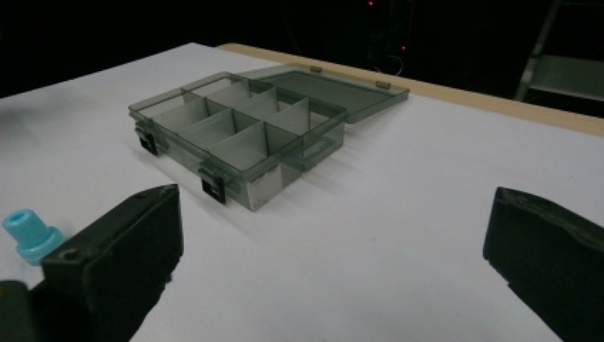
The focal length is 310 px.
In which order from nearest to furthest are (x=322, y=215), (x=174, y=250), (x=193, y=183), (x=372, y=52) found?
(x=174, y=250) → (x=322, y=215) → (x=193, y=183) → (x=372, y=52)

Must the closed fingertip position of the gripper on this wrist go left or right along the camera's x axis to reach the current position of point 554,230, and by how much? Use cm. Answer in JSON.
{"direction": "right", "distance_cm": 4.5}

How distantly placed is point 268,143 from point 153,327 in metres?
0.175

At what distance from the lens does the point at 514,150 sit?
0.287 metres

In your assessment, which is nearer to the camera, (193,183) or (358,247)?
(358,247)

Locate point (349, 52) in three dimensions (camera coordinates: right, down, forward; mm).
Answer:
(231, -565, 1453)

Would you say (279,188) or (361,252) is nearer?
(361,252)

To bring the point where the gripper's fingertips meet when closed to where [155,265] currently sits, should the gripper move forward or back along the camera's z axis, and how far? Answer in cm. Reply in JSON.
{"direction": "back", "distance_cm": 3.7}

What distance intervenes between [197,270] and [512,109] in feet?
1.205

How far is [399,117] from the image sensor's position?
1.160 ft

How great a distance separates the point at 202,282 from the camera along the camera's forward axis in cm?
20.2

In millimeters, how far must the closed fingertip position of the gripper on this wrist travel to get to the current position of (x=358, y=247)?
116

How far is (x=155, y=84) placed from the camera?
49.1cm

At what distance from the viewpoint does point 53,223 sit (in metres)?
0.256

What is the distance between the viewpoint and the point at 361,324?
0.174 metres

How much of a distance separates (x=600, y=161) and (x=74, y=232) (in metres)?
0.443

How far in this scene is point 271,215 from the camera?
245 mm

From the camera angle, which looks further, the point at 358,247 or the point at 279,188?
the point at 279,188

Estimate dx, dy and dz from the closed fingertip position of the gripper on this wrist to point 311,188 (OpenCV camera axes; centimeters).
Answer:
(0.0, 0.6, 15.5)

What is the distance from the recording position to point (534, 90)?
135.9 cm

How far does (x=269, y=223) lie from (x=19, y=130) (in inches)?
15.14

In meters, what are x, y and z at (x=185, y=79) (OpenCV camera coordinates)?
(-0.186, -0.151, 0.500)

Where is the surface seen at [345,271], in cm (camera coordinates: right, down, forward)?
(2.9, 6.5, 20.1)

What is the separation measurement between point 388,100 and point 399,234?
0.596 feet

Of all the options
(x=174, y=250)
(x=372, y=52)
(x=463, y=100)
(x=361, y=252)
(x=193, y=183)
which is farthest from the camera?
(x=372, y=52)

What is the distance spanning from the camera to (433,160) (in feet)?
0.935

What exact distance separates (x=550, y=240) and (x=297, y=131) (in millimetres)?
272
